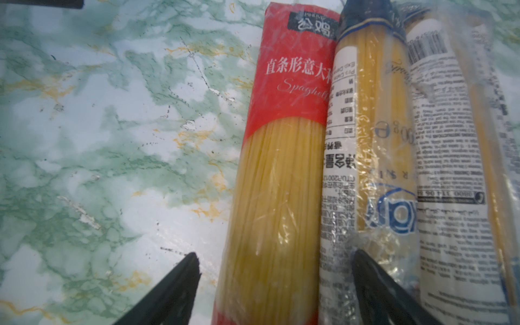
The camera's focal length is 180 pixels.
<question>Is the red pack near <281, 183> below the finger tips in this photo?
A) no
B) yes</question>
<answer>A</answer>
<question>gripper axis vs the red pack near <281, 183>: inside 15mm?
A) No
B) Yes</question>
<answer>A</answer>
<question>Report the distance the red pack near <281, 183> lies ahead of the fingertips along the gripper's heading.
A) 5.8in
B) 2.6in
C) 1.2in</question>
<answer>C</answer>
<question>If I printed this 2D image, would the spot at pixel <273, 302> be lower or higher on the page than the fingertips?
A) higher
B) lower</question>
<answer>B</answer>
